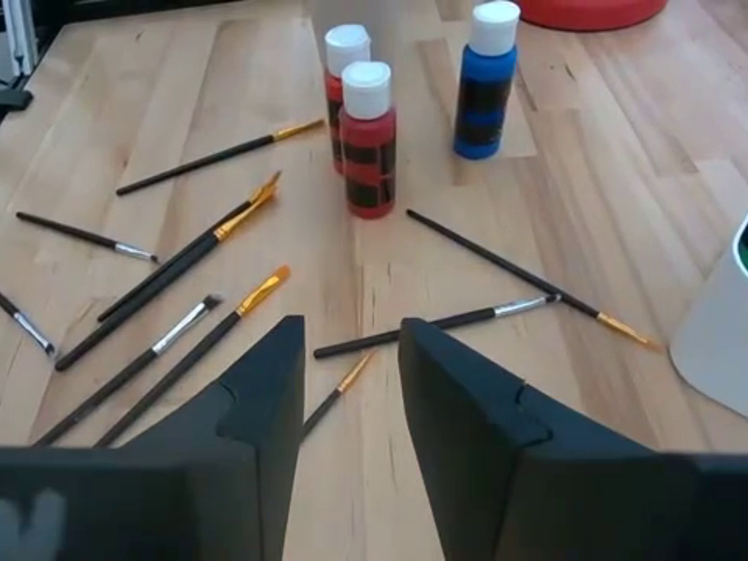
> What length does the bottle @ <366, 114> have? (Unit: inches)
3.9 inches.
> Give the depth of the bottle @ <366, 114> relative to the camera. (Unit: inches)
11.1 inches.
> How wide do my fingers need to spread to hold the bottle @ <366, 114>? (Unit: inches)
1.2 inches.
